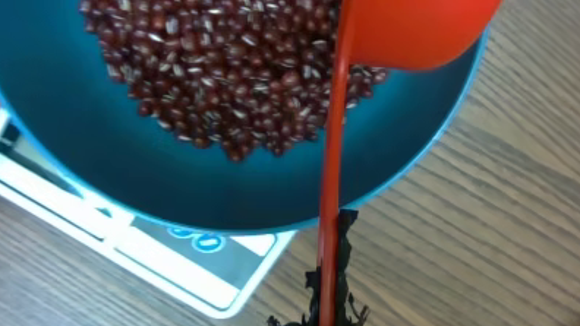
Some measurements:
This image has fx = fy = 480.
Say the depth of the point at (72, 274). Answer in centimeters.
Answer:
27.2 cm.
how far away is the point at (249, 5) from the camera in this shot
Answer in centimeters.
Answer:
19.8 cm.
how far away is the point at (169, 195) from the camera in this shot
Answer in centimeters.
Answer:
17.7 cm.
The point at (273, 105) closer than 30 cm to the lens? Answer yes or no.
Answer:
Yes.
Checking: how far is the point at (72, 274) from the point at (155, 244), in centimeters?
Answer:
5.8 cm.
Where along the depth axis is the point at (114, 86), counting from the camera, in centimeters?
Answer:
20.2 cm.
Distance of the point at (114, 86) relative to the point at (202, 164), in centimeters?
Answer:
4.7 cm.
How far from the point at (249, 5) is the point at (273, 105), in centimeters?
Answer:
4.2 cm.
